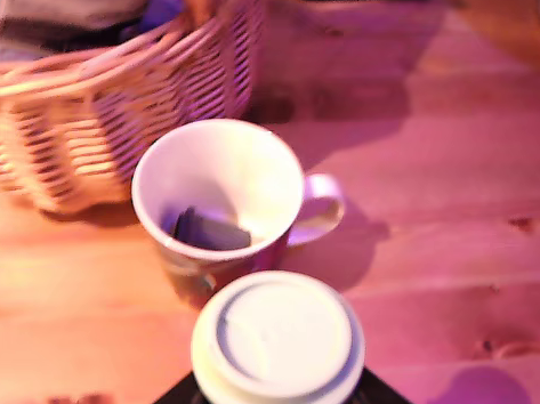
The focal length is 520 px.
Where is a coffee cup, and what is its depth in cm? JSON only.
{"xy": [227, 169], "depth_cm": 29.5}
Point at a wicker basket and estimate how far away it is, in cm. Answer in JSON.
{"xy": [53, 130], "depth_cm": 24.6}
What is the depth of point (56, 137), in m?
0.250
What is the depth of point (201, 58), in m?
0.262
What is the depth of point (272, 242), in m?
0.243
